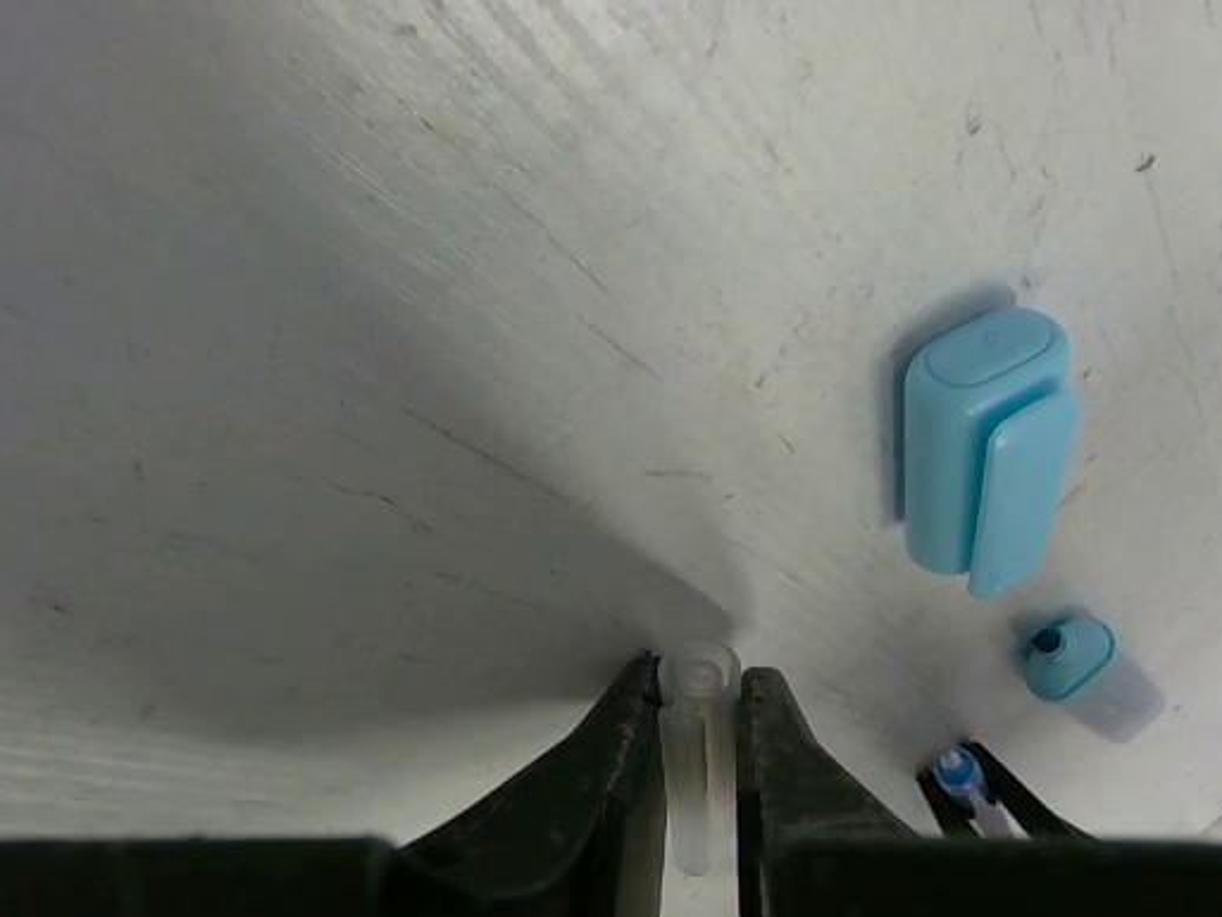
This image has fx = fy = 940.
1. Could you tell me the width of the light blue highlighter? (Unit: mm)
around 23 millimeters
